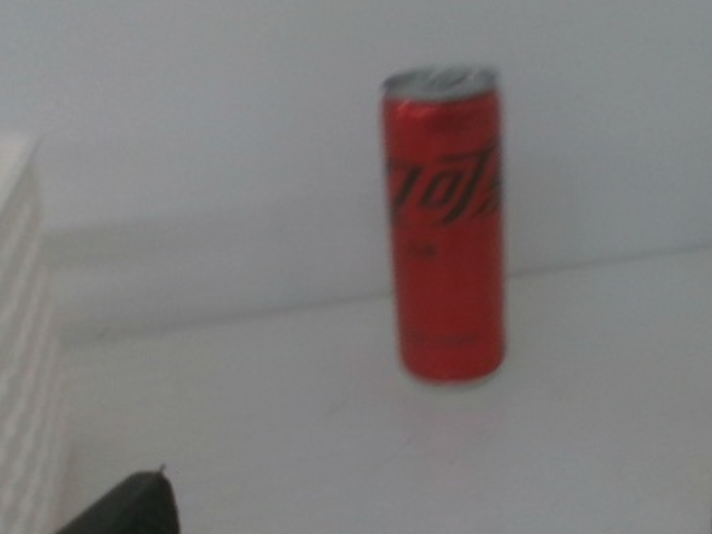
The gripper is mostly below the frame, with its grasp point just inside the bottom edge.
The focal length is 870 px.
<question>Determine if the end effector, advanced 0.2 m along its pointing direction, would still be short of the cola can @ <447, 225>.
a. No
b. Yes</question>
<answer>b. Yes</answer>
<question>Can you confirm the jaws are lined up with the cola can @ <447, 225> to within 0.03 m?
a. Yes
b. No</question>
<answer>b. No</answer>
